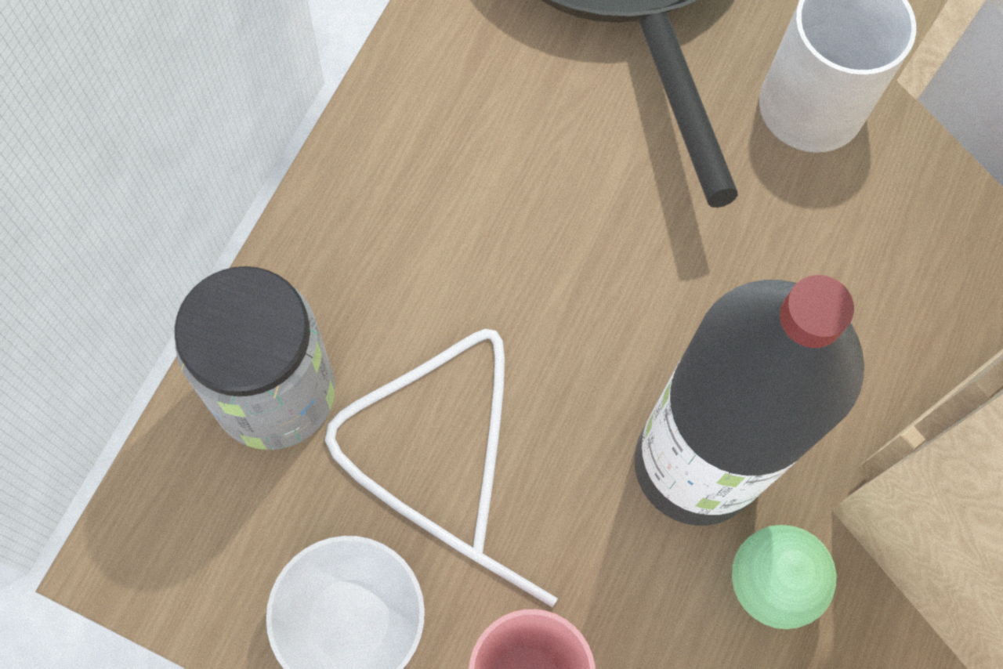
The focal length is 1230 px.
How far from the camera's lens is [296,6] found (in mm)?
1582

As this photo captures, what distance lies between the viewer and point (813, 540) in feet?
2.56

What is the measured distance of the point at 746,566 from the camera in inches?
30.57

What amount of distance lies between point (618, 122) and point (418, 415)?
275mm

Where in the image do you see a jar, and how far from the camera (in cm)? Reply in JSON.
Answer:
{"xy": [255, 356], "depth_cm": 72.2}

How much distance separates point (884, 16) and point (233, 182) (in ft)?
3.26

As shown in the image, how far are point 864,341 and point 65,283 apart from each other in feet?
2.79

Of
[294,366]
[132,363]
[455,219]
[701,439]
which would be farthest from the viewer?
[132,363]

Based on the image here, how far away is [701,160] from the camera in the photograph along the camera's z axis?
85.1 centimetres

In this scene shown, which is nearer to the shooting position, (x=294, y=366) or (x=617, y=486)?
(x=294, y=366)

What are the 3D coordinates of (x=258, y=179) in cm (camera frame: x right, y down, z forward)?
(-34.1, -21.9, 172.2)

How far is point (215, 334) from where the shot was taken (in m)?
0.73

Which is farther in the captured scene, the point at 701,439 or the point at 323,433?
the point at 323,433

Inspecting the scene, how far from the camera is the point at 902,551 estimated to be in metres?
0.78

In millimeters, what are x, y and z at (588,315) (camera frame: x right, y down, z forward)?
(63, -14, 883)

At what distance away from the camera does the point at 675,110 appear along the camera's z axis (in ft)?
2.88

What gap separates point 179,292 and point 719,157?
971 millimetres

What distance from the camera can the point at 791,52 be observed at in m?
0.86
